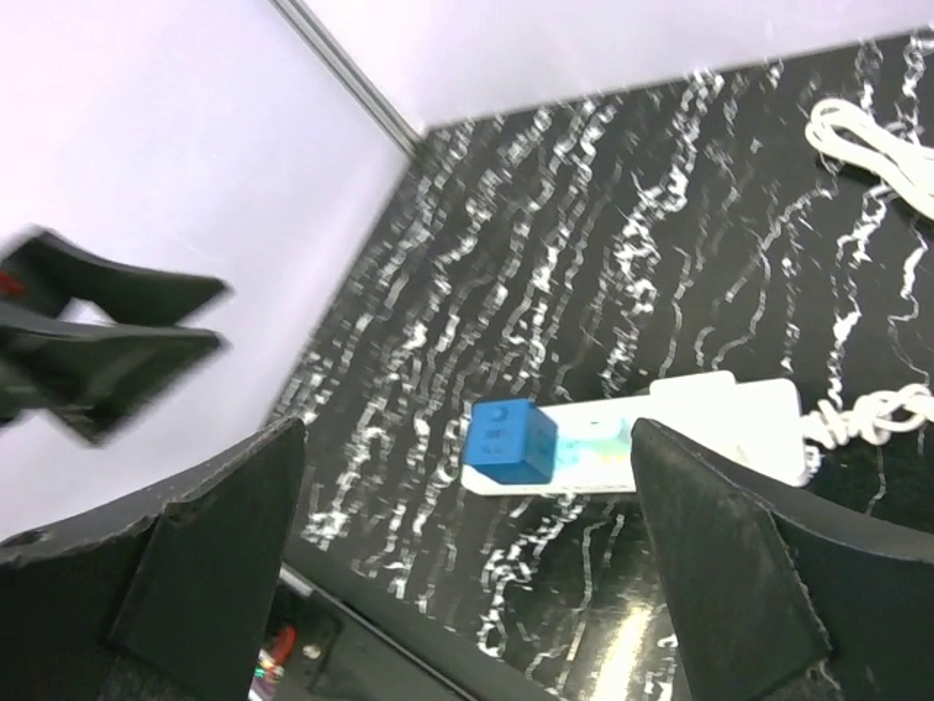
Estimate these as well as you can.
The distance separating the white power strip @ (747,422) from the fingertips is 14.4 inches.
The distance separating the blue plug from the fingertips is 13.4 inches.
